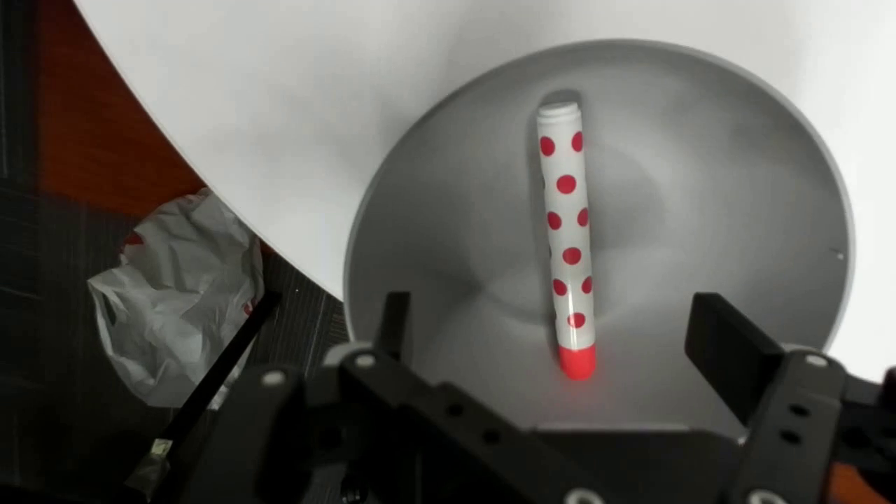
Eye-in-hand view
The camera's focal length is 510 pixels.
Operator: Find the real distance, not the image one, between the marker @ (570, 246) and the bowl @ (735, 175). I need it in cm.
Robot: 6.9
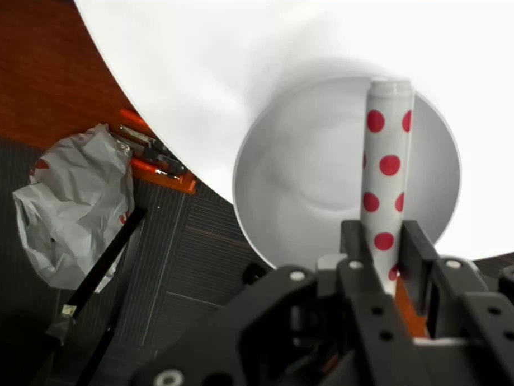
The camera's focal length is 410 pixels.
Operator: Find the real distance, not the image one, between the plastic bag @ (78, 208) and the marker @ (388, 162). I need it in cm.
Robot: 91.2
